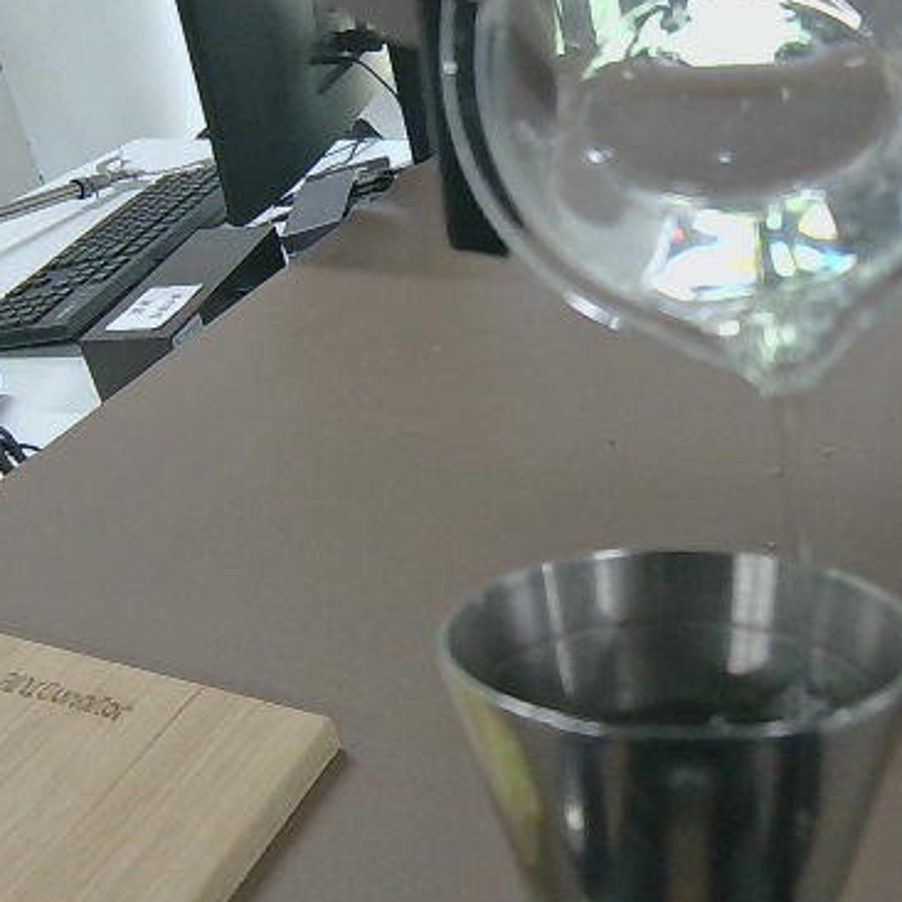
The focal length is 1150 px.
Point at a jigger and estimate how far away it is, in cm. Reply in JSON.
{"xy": [637, 671], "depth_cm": 12.8}
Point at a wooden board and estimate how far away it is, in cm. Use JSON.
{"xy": [23, 814], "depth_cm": 42.2}
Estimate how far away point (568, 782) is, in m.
0.093
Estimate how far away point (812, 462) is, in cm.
58.6
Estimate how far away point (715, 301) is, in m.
0.108
